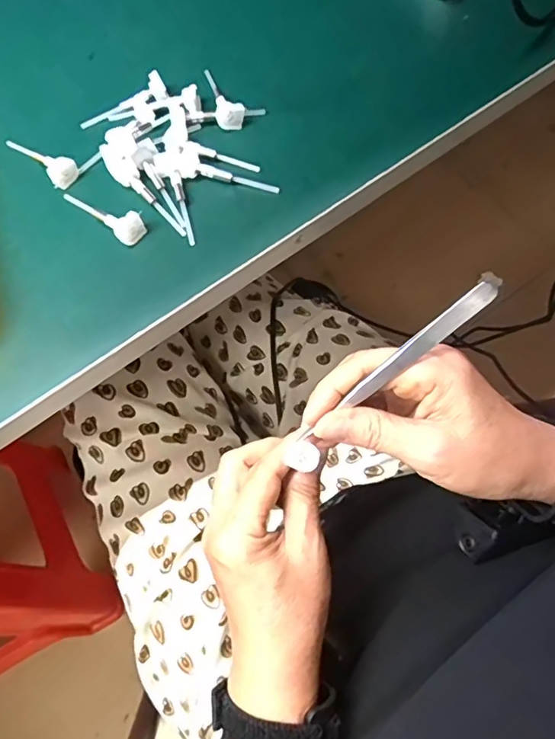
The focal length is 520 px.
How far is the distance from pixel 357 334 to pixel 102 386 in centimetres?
24.9

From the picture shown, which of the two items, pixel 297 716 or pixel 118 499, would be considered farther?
pixel 118 499

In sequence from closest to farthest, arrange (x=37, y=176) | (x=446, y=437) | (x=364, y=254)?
(x=446, y=437) < (x=37, y=176) < (x=364, y=254)

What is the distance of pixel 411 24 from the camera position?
0.394m

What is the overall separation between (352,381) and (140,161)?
0.201 m

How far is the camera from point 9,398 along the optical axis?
0.942 feet

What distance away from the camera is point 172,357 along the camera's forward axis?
482mm

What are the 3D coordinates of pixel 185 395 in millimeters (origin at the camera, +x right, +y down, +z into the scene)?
(-83, 23, 471)

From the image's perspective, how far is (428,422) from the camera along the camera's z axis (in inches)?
10.39

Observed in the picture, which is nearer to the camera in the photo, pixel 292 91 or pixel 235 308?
pixel 292 91

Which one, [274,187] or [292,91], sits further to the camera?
[292,91]

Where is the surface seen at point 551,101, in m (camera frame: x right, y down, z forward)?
(0.569, -0.556, 1.078)

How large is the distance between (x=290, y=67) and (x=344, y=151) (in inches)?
3.50

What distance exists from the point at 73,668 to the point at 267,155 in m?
0.896

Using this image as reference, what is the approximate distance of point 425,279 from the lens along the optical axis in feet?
3.573

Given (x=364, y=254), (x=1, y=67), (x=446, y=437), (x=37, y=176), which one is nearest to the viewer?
(x=446, y=437)

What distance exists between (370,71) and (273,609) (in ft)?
1.183

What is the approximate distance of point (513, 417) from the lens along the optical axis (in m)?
0.265

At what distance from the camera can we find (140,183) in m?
0.337

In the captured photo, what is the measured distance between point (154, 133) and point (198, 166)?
41mm

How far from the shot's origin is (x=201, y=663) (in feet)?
1.308

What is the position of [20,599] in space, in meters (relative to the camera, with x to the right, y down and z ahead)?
(-0.343, 0.308, 0.695)

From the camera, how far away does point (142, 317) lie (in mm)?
307
